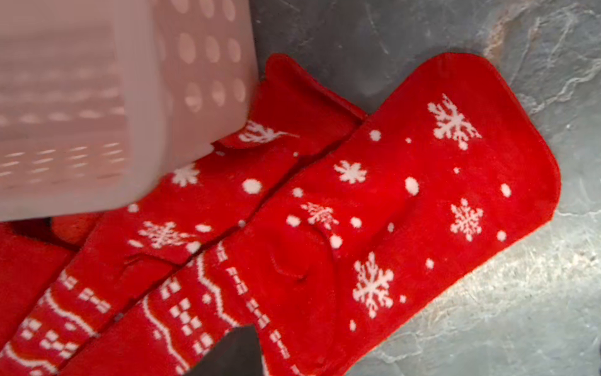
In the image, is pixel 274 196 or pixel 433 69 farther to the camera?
pixel 274 196

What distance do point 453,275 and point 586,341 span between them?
0.069 meters

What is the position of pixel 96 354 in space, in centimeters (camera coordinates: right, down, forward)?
(-8.2, 6.4, 23.0)

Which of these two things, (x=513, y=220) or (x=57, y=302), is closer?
(x=513, y=220)

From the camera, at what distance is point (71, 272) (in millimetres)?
222

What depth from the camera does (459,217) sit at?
0.171 meters

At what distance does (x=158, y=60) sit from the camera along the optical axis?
0.384ft

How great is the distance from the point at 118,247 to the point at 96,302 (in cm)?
2.8

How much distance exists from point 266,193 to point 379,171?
5.0cm

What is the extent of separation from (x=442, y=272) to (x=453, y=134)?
57mm

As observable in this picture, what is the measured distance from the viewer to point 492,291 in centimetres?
18.7

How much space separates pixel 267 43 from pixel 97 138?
88 millimetres

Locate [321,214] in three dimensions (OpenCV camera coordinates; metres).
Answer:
(0.010, 0.010, 0.188)

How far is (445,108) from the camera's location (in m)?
0.161

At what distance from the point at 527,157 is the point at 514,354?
0.294 feet

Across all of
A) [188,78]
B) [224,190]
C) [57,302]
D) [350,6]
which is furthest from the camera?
[57,302]

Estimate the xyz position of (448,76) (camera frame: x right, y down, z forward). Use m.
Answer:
(0.059, -0.042, 0.160)

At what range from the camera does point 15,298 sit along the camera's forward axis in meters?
0.236

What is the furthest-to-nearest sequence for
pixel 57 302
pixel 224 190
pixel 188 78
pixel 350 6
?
pixel 57 302 → pixel 224 190 → pixel 350 6 → pixel 188 78

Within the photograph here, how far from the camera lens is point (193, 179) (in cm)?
19.8

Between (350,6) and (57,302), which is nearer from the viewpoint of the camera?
(350,6)

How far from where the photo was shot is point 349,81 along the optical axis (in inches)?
7.28

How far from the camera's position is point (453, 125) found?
0.529 feet
